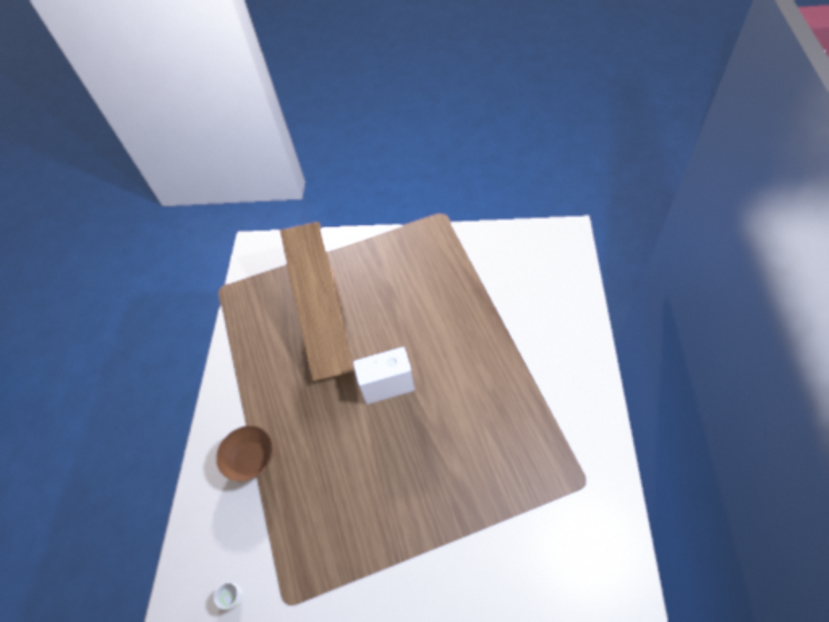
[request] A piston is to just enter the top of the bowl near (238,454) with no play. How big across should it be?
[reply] 8.2 centimetres
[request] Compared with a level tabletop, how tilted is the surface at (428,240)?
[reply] 0 degrees
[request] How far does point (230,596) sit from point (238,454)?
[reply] 19.6 centimetres
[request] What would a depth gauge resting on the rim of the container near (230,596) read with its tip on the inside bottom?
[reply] 1.7 centimetres
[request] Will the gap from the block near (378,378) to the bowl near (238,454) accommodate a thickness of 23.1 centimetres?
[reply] no
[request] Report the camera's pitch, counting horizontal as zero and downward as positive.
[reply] 57 degrees
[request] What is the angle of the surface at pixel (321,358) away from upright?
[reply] 60 degrees
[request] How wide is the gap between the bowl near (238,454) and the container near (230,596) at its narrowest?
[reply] 12.9 centimetres
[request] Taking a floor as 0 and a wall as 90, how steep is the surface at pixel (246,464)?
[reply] 1 degree
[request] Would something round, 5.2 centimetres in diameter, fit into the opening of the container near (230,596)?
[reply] no
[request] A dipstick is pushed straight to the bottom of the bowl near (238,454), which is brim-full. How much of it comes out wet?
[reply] 3.0 centimetres
